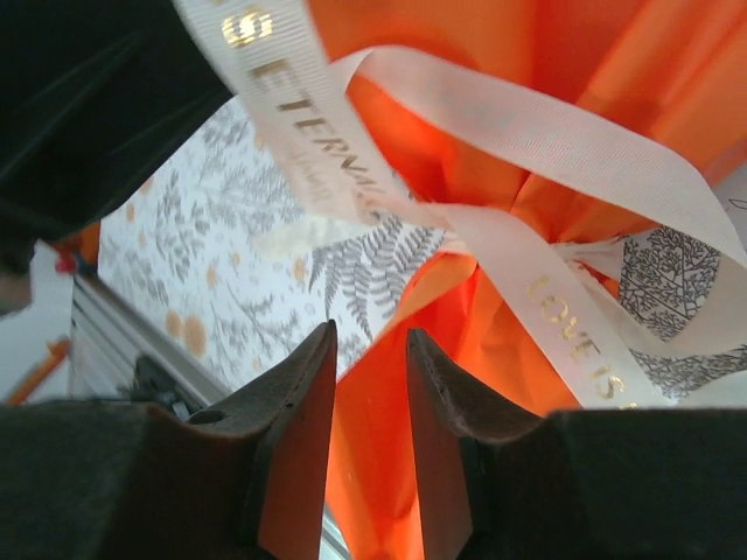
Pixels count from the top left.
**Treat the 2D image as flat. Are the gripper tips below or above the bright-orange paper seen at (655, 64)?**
below

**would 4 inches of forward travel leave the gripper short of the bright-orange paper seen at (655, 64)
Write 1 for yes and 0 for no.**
0

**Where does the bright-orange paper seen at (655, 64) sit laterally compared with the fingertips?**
8.8 centimetres to the right

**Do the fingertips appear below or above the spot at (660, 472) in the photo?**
above

